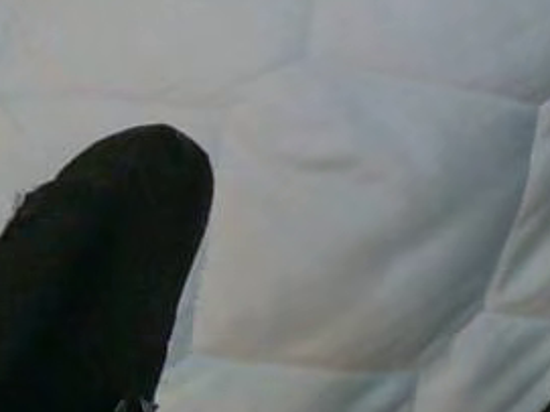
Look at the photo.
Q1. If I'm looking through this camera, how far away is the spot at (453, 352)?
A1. 32.1 centimetres

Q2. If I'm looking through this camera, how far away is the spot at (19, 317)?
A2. 6.8 centimetres

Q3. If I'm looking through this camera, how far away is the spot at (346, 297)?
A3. 29.3 centimetres

